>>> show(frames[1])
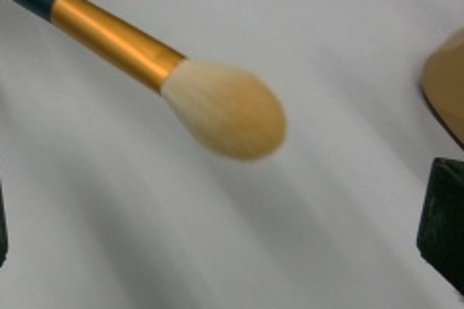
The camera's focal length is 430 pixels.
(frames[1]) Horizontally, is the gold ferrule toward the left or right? Left
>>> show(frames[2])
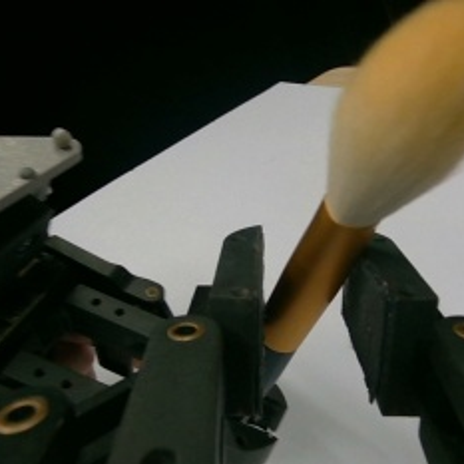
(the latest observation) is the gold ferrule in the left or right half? Right
